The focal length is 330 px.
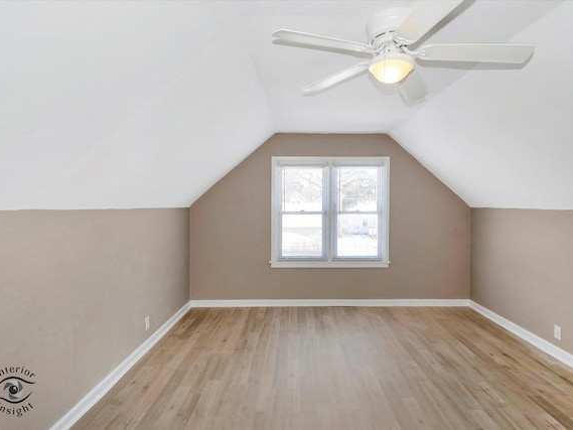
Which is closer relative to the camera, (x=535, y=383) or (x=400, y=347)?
(x=535, y=383)

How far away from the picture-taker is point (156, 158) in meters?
2.69

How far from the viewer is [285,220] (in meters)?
4.97

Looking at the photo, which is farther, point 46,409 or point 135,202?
point 135,202

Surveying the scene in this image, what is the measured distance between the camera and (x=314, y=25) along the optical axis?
81.0 inches

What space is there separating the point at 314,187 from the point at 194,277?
219cm

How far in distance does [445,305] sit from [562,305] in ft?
5.67

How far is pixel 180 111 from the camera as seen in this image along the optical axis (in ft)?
7.85

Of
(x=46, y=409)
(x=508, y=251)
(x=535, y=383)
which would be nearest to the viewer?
(x=46, y=409)

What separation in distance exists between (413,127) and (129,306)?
143 inches

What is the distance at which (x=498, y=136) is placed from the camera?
112 inches

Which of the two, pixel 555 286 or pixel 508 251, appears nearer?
pixel 555 286

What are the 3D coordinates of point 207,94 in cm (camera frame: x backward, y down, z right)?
(-247, -89, -58)

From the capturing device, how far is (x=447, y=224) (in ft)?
15.7

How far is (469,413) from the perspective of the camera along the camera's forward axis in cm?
234

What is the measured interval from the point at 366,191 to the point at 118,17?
13.3ft

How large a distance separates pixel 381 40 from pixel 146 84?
1279mm

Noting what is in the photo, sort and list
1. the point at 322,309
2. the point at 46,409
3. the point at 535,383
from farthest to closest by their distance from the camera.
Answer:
the point at 322,309, the point at 535,383, the point at 46,409

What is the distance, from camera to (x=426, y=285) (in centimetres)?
479

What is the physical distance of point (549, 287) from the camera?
3.30 m

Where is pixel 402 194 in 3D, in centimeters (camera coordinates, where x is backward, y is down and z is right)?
(-482, -29, 170)

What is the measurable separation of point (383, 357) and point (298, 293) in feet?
6.04

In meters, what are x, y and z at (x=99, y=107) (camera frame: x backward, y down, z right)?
(-1.71, -0.55, -0.95)
